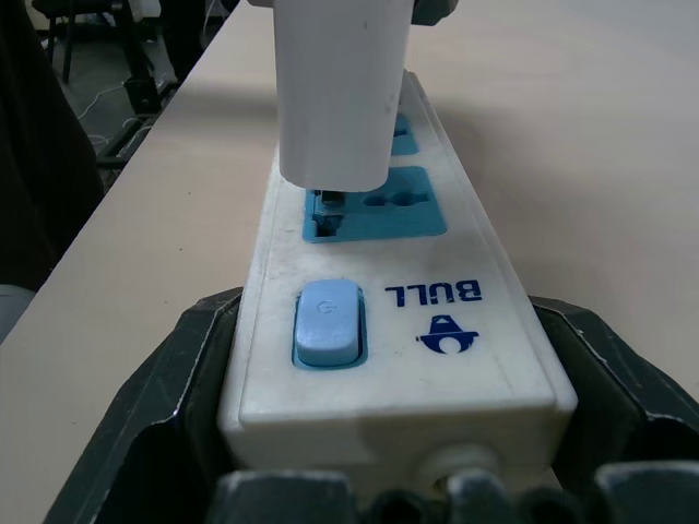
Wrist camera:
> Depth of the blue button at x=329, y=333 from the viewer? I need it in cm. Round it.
7 cm
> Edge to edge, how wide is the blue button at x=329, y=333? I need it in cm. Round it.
1 cm
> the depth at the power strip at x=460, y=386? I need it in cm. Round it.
6 cm
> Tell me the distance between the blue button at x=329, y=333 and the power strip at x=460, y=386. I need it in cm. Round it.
2 cm
